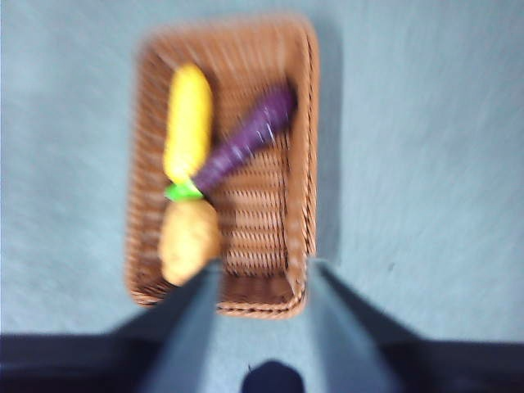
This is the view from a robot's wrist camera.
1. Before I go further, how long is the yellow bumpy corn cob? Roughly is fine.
I'd put the yellow bumpy corn cob at 13 cm.
